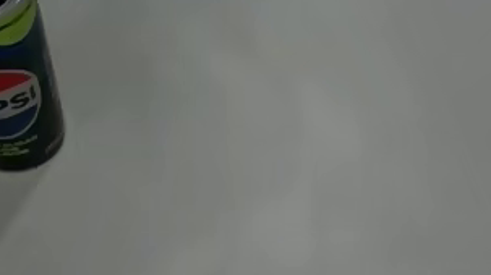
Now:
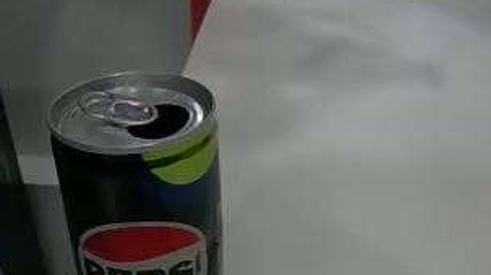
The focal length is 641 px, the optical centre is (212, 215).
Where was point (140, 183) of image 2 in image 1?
out of view
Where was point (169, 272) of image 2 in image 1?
[10, 101]
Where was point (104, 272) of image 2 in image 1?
out of view
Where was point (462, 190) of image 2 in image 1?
[273, 2]
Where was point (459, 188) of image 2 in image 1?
[270, 1]
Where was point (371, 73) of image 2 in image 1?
out of view
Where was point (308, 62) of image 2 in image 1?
out of view
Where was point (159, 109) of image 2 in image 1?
out of view
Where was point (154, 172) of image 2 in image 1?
out of view
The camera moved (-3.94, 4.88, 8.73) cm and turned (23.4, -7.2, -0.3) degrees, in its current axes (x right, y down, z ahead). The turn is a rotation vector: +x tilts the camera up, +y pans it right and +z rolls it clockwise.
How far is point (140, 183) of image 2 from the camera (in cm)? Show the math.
In image 1: out of view, so can't triangulate
Depth by eye ≈ 18.0 cm
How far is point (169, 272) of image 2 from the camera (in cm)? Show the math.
In image 1: (10, 101)
Lens distortion: small
Without the rotation = (10, 101) rotated by (-23.4, 7.2, 0.3) degrees = (95, 366)
Parallax in y = 366 - 272 = 94 px
Pixels from centre = 366 - 215 = 151 px
Depth = (focal length · move down - pixels from centre · move ahead) / parallax = (641 · 4.88 - 151 · 8.73) / 94 = (3128.08 - 1318.23) / 94 = 1809.85 / 94 = 19.3 cm
